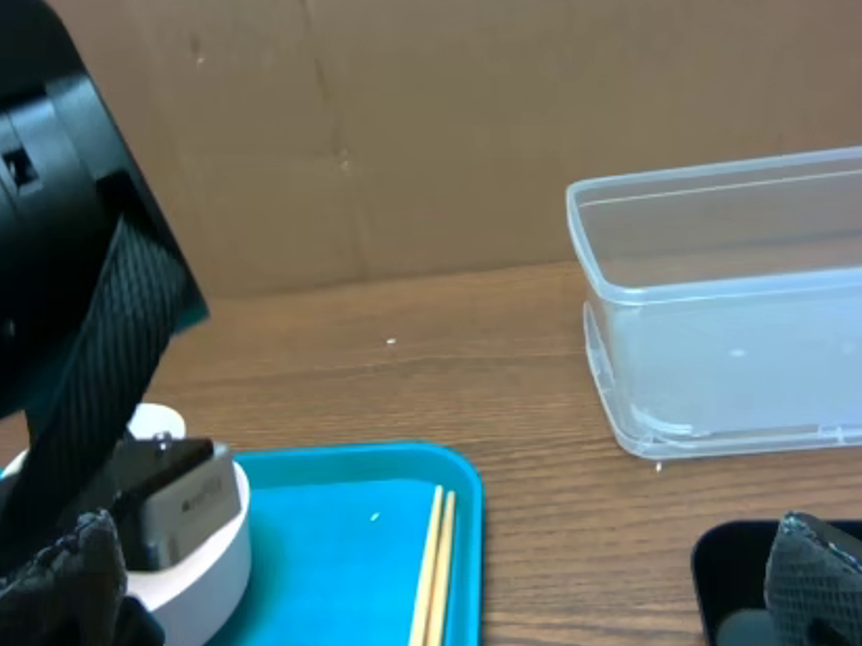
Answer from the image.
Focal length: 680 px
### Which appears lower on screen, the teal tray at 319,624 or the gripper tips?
the teal tray at 319,624

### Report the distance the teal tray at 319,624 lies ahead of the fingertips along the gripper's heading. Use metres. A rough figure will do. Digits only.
0.14

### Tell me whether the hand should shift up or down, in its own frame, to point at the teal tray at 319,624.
down

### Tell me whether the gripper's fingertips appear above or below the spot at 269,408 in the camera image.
below

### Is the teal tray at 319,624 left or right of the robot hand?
left

